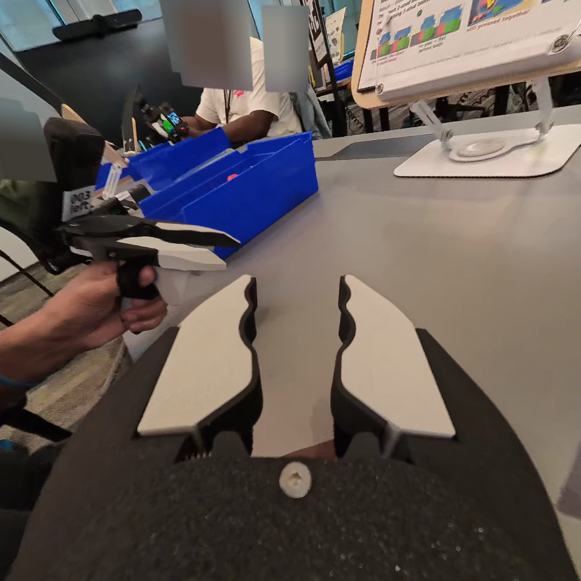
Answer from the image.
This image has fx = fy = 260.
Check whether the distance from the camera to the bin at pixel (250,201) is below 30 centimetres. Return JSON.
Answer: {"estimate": false}
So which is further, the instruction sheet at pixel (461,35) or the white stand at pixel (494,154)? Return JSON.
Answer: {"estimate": "white stand"}
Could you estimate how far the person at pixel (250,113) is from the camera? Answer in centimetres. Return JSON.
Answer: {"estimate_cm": 118.9}
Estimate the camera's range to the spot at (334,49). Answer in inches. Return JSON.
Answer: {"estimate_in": 113.8}
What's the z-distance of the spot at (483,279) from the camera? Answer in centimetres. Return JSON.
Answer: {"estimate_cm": 23.1}
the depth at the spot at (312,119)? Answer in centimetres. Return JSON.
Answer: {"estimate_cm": 135.4}
